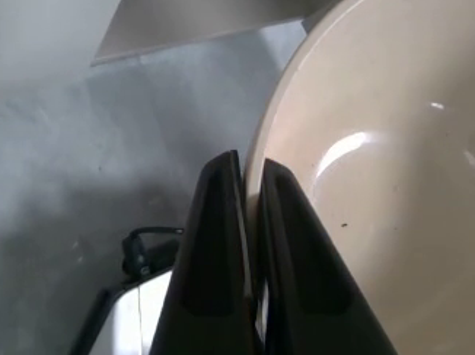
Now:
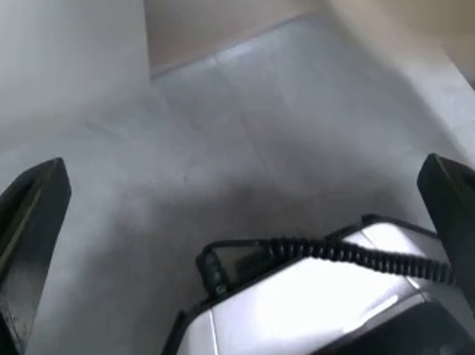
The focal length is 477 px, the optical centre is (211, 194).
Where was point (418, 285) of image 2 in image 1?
hidden
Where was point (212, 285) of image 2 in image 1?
[135, 267]
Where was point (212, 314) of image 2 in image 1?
[137, 293]
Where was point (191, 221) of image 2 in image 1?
[102, 210]
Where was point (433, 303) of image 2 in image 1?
hidden
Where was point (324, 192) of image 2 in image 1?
hidden
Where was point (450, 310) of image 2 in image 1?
hidden
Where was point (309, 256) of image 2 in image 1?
hidden
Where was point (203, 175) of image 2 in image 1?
[117, 167]
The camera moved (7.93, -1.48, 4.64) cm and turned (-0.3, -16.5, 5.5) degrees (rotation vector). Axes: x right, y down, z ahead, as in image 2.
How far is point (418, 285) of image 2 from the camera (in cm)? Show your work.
Match in image 1: hidden, so can't triangulate
Estimated depth ≈ 49.1 cm
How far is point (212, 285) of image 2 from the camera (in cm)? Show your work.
Match in image 1: (135, 267)
Lens distortion: small
Corrected for the turn = (135, 267) rotated by (0.3, 16.5, -5.5) degrees = (280, 265)
Shift in x = 280 − 212 = 68 px
Pixels from centre = 280 − 211 = 69 px
Depth = (focal length × move right − pixels from centre × move ahead) ÷ shift = (477 × 7.93 − 69 × 4.64) ÷ 68 = (3782.61 − 320.16) ÷ 68 = 3462.45 ÷ 68 = 50.9 cm
